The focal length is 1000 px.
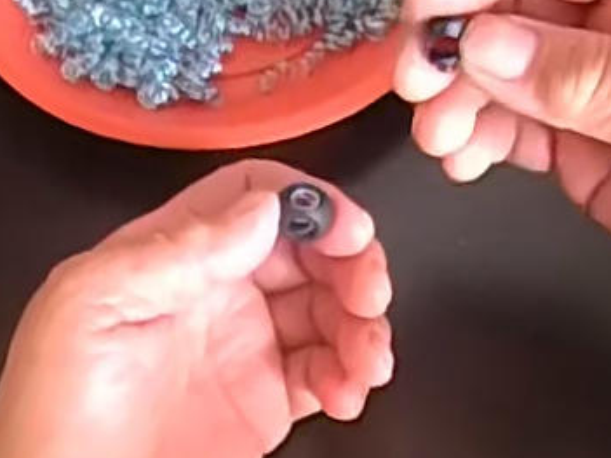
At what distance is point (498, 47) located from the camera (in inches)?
9.14

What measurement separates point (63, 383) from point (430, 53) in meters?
0.12

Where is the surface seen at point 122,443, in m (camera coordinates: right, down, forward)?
(-0.046, 0.054, 0.251)

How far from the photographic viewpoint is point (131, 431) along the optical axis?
25.3 cm

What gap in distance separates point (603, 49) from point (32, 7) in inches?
9.08

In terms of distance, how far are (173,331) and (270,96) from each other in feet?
0.44

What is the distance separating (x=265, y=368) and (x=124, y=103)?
0.390ft

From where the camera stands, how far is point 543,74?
0.23m

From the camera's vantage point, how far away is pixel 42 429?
24.4cm

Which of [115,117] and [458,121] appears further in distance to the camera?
[115,117]

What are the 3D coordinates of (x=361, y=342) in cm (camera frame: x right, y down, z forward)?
(1.5, 3.0, 27.3)

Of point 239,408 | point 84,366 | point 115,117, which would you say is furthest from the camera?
point 115,117

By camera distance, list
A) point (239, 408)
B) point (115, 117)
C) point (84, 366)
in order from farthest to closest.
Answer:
point (115, 117), point (239, 408), point (84, 366)

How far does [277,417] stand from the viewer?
299 mm

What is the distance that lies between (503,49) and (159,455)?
136mm

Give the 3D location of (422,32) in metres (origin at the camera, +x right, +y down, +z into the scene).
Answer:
(0.027, -0.047, 0.238)

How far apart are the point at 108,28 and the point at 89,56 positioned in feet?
0.05

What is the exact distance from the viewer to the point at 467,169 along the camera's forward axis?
0.27 m

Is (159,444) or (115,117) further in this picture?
(115,117)

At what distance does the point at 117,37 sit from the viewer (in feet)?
1.20

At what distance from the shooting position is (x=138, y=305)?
0.25 meters

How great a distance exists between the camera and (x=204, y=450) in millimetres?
281
